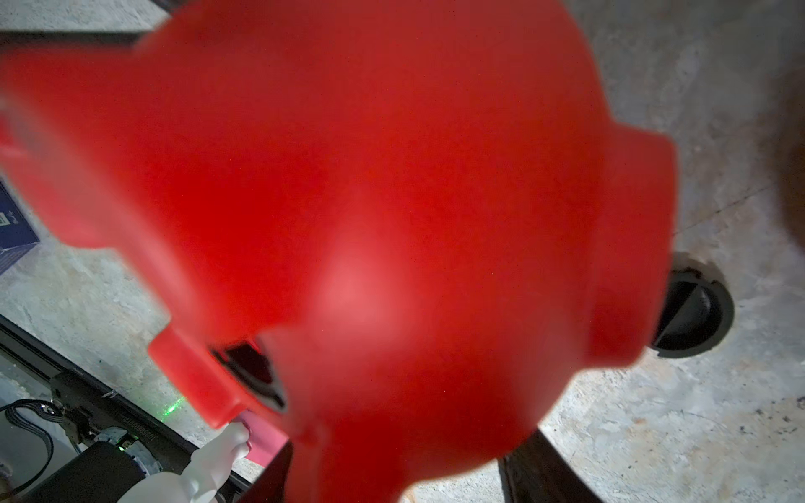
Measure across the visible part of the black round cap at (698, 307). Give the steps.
Physical span: about 3.1 cm
Edges: (684, 356), (707, 278)
Apparent span = sqrt((707 - 684)^2 + (356 - 278)^2) = 81 px
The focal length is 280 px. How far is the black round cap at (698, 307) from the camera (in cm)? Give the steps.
Distance from the camera = focal length * physical span / apparent span = 280 * 3.1 / 81 = 10.7 cm
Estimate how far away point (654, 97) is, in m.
0.101
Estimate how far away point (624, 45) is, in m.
0.099
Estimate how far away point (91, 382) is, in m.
0.259
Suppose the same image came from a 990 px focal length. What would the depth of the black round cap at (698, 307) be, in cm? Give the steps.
Distance from the camera = focal length * physical span / apparent span = 990 * 3.1 / 81 = 37.9 cm
